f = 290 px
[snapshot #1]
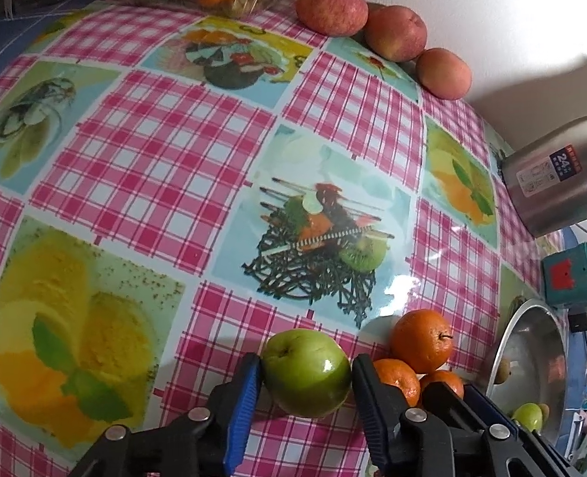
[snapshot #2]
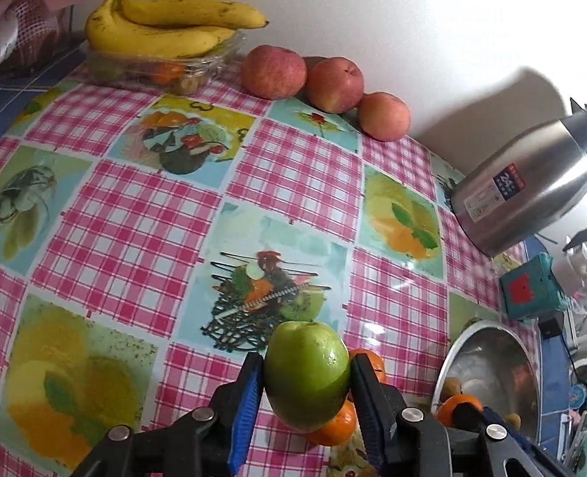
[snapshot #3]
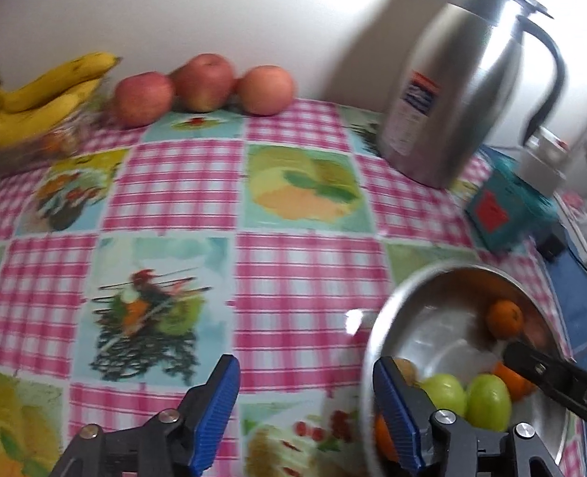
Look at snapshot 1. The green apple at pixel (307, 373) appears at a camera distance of 10 centimetres.
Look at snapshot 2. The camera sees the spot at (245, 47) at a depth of 35 centimetres.
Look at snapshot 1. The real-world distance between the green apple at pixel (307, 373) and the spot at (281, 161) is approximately 13 centimetres.
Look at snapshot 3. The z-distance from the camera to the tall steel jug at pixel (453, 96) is 23 centimetres.
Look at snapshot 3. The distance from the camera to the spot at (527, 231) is 24 centimetres.
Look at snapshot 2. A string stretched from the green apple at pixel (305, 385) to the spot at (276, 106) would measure 32 centimetres.
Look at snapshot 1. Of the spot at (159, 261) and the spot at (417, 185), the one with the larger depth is the spot at (417, 185).
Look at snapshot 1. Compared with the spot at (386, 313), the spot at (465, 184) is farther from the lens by 8 centimetres.
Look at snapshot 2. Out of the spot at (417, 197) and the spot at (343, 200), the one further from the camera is the spot at (417, 197).
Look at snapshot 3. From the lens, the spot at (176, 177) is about 26 centimetres away.
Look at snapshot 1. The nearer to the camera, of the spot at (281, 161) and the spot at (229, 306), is the spot at (229, 306).
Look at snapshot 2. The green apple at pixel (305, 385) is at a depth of 9 centimetres.
